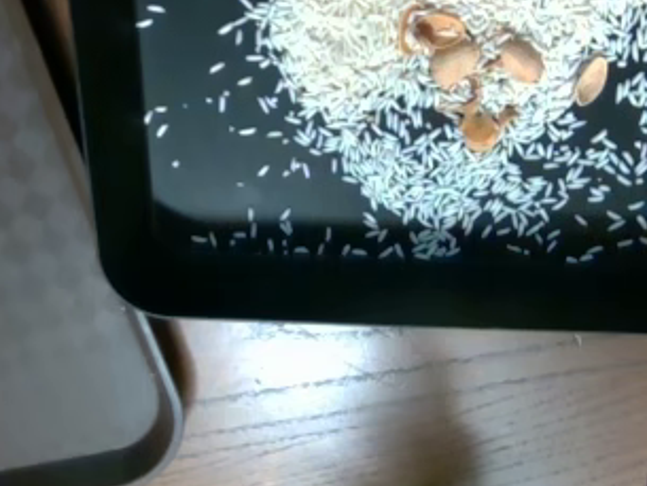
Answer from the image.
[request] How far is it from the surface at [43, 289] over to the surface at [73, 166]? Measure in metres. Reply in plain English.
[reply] The real-world distance between the surface at [43, 289] and the surface at [73, 166] is approximately 0.062 metres.
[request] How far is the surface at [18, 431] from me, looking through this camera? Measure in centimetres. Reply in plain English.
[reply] The distance between the lens and the surface at [18, 431] is 34.0 centimetres.
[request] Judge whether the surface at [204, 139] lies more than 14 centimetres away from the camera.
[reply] Yes.
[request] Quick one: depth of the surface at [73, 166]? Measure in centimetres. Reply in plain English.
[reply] Relative to the camera, the surface at [73, 166] sits at a depth of 28.3 centimetres.
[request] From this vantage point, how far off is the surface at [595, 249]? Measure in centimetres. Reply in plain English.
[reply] The surface at [595, 249] appears at a camera distance of 28.5 centimetres.
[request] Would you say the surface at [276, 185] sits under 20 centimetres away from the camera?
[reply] No.
